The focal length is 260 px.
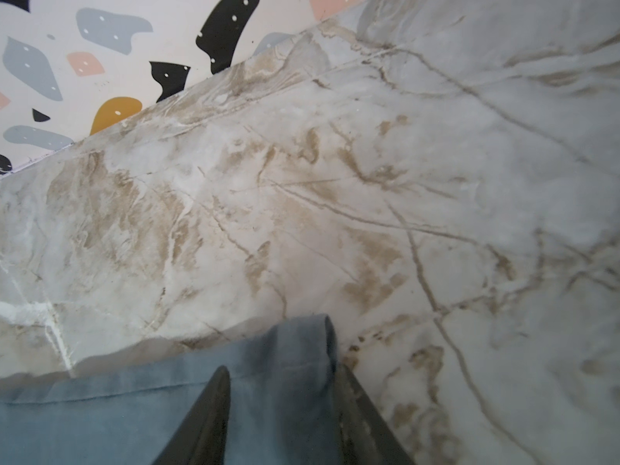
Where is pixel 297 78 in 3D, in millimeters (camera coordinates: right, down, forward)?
(-8, -78, 140)

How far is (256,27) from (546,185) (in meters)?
0.169

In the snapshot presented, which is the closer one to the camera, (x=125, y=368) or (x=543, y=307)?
(x=543, y=307)

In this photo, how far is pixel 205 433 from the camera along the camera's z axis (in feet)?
0.210

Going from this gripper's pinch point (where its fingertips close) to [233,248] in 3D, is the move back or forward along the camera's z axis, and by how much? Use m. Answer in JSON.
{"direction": "forward", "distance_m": 0.031}

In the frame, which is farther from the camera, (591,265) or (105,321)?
(105,321)

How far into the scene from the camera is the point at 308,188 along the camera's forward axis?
12.3 centimetres

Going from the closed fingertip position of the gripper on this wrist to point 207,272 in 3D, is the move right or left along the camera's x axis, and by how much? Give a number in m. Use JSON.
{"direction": "left", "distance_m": 0.040}

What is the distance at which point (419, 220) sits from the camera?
10.9cm

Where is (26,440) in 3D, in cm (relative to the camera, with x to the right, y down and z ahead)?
(-14.6, 10.0, 12.0)

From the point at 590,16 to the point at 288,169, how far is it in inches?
5.13

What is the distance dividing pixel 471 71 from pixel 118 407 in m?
0.212

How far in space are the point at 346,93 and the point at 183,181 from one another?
0.097 meters

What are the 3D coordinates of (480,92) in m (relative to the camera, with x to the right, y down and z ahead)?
(0.070, -0.054, 0.116)

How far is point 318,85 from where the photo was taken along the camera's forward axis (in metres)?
0.136

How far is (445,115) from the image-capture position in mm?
117

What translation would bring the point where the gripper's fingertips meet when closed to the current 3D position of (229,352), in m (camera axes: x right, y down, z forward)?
(-0.023, -0.001, 0.015)

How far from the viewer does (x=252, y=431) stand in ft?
0.325

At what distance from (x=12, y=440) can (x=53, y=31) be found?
212 millimetres

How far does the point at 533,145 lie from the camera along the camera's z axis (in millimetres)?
107

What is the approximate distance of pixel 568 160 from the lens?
0.340 feet

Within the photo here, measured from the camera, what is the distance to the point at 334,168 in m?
0.123

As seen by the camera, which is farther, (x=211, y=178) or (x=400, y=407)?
(x=211, y=178)

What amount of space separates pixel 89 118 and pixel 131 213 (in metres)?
0.108

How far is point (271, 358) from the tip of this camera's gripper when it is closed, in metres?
0.010
